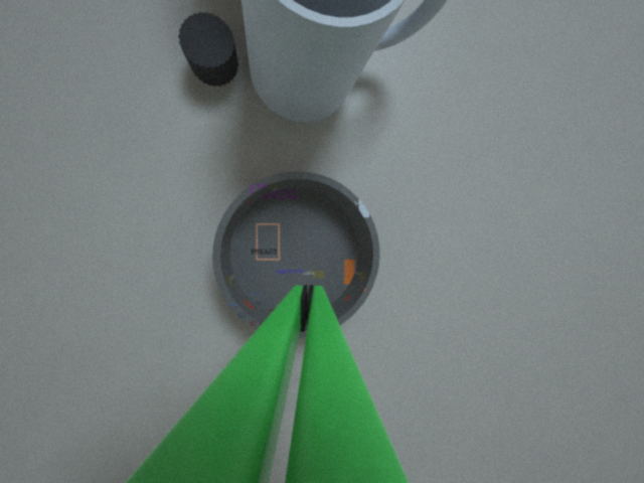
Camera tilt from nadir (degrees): 11 degrees
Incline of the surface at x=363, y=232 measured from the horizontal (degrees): 84 degrees
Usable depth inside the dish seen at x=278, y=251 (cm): 2.3 cm
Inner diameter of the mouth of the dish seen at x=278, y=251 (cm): 9.2 cm
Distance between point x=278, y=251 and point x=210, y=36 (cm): 12.9 cm
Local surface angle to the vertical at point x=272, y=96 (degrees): 0 degrees
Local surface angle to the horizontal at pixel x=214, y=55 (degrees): 0 degrees
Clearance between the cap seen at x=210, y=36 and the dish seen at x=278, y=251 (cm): 6.7 cm
